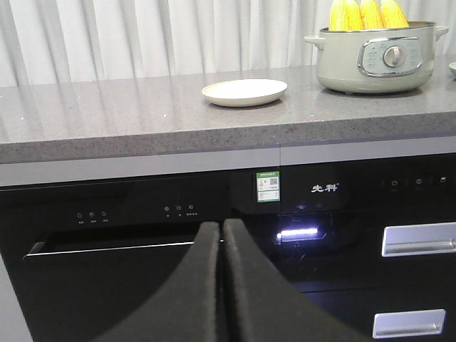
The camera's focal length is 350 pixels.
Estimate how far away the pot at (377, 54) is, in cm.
69.4
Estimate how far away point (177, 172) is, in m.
0.676
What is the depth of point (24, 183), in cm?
67.4
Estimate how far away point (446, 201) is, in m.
0.705
